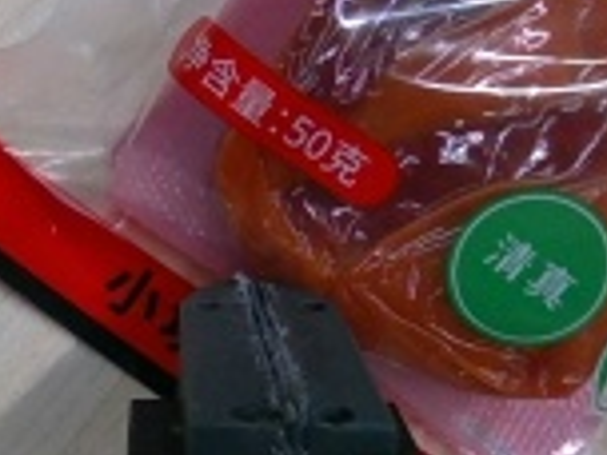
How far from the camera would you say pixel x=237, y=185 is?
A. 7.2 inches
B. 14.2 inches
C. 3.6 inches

C

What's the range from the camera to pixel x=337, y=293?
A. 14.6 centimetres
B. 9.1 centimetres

B

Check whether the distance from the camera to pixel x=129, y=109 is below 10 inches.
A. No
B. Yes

B

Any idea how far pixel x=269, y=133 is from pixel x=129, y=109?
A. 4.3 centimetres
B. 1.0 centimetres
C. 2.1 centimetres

A

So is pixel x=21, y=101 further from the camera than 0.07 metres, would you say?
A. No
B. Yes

B

